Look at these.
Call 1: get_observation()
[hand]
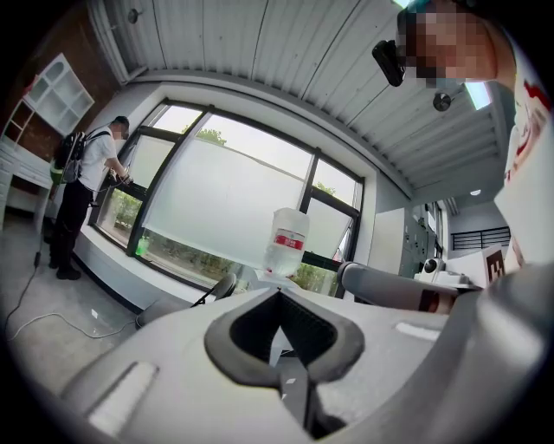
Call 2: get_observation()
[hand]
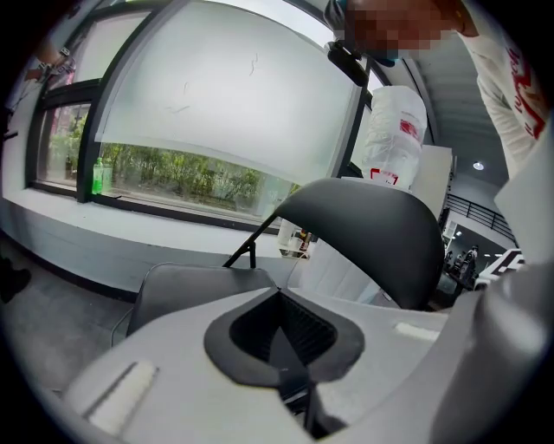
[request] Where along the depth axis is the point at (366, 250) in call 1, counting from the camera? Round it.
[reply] It's roughly 1.4 meters from the lens.
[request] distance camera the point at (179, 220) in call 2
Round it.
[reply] Close to 0.6 meters.
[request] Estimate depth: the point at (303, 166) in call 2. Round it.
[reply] About 0.9 meters from the camera.
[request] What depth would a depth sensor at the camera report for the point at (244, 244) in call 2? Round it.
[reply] About 0.4 meters from the camera.
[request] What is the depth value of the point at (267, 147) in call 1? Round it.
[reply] It's 1.5 meters away.
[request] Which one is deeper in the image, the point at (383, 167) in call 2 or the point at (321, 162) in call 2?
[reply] the point at (321, 162) in call 2
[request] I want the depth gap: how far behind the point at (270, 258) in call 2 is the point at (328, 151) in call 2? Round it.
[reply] The point at (328, 151) in call 2 sits 0.3 meters further back.
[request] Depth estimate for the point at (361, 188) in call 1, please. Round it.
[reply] Estimated at 1.8 meters.
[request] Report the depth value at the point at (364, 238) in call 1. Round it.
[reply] It's about 1.5 meters away.
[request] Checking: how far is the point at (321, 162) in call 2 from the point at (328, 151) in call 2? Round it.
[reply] Somewhere around 0.1 meters.
